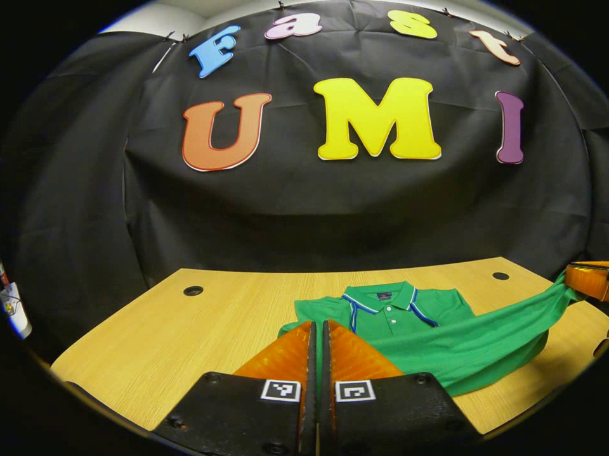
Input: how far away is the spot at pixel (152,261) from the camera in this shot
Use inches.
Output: Around 24.1 in
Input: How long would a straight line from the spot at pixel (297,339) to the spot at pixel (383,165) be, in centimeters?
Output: Around 49.1 cm
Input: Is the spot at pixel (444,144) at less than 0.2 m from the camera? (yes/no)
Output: No
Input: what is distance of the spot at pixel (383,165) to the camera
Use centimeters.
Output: Around 46.8 cm
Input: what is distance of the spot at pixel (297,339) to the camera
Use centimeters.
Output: Around 10.2 cm
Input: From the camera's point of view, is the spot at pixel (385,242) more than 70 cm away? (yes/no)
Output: No
